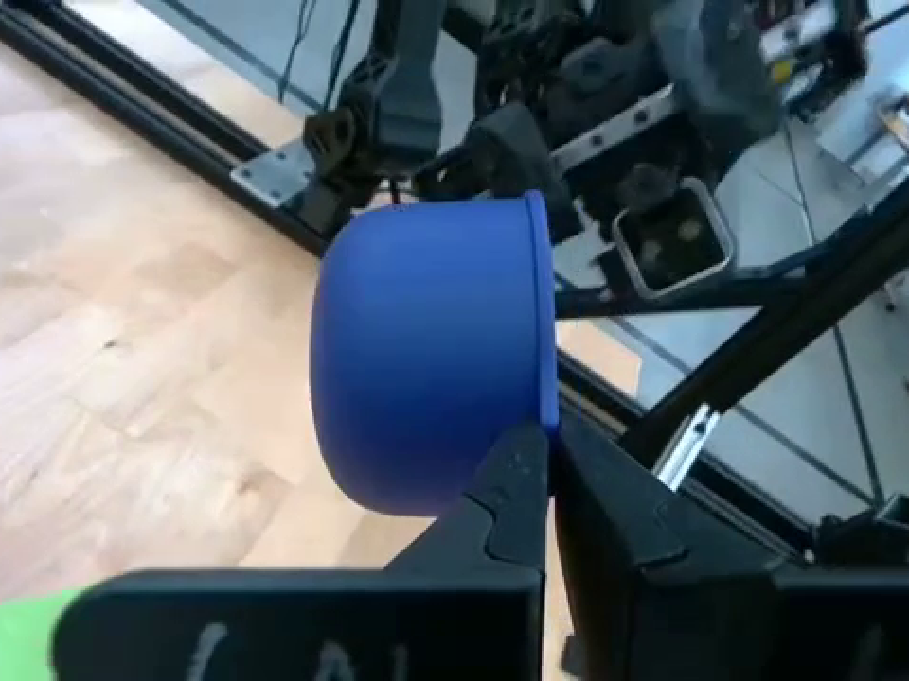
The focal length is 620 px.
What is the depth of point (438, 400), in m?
0.110
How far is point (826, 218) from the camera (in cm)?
472.6
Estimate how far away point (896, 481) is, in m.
2.737
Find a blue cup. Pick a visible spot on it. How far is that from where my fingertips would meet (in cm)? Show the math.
Where the fingertips would meet: at (548, 453), depth ≈ 11.0 cm
Blue cup: at (434, 350), depth ≈ 11.0 cm
Forward = object depth - fingertip depth = 11.0 - 11.0 = 0.0 cm
Right of the fingertips ≈ -2.0 cm
Down from the fingertips ≈ -1.8 cm
Distance = sqrt(forward^2 + right^2 + down^2) = sqrt(0.0^2 + (-2.0)^2 + (-1.8)^2) = 2.7 cm
